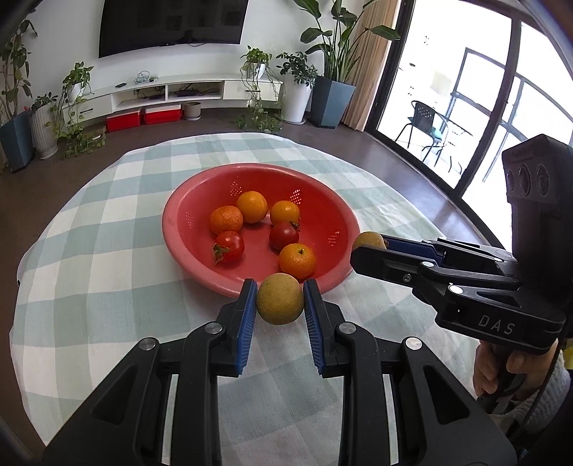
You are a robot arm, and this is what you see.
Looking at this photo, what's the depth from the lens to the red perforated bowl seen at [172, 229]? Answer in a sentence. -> Judging by eye, the red perforated bowl seen at [172, 229] is 6.8 inches from the camera.
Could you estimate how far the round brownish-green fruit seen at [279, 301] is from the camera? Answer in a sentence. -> The round brownish-green fruit seen at [279, 301] is at a depth of 4.2 inches.
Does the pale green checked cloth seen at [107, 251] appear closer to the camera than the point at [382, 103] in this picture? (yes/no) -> Yes
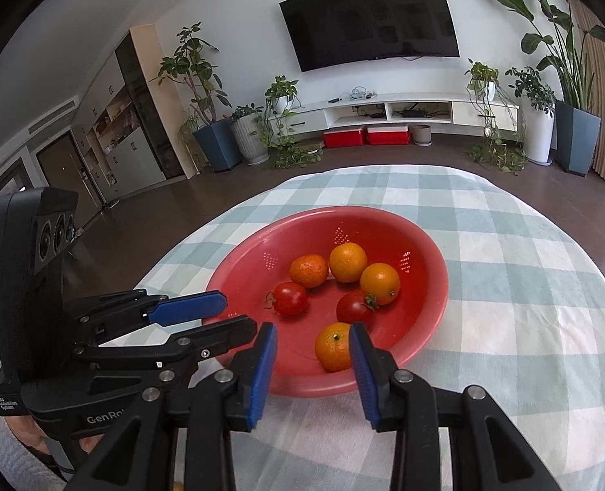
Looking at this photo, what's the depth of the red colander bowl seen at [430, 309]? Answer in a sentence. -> Judging by eye, the red colander bowl seen at [430, 309] is 5.4 inches from the camera.
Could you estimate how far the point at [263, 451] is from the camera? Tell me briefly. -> The point at [263, 451] is at a depth of 5.4 inches.
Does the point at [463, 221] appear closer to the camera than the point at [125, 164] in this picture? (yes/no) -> Yes
